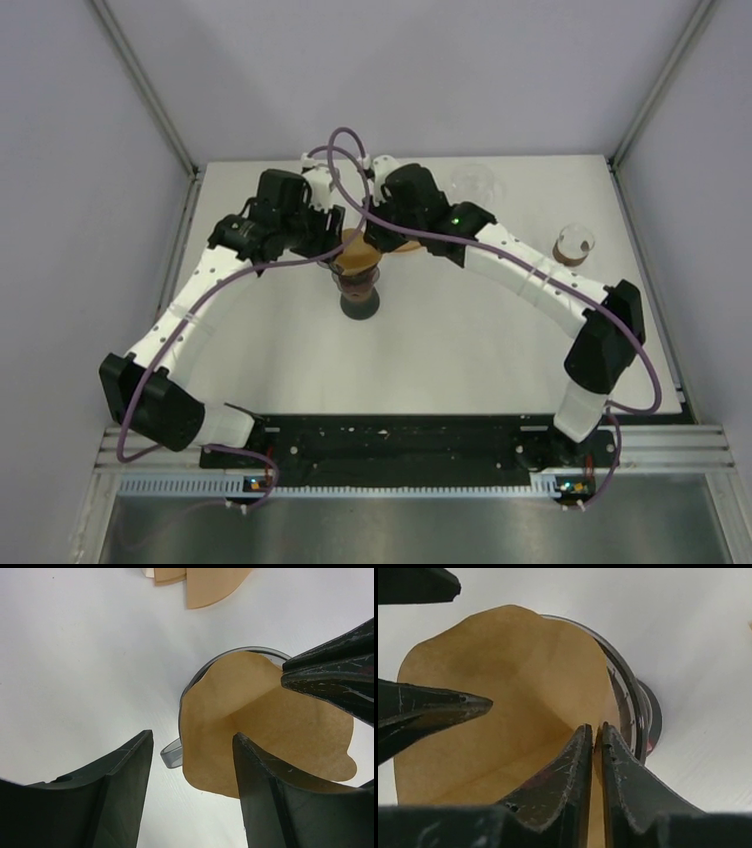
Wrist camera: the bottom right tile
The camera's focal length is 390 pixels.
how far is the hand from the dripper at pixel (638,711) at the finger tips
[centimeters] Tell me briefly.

Right now, the dripper at pixel (638,711) is 2.5 centimeters from the gripper tips.

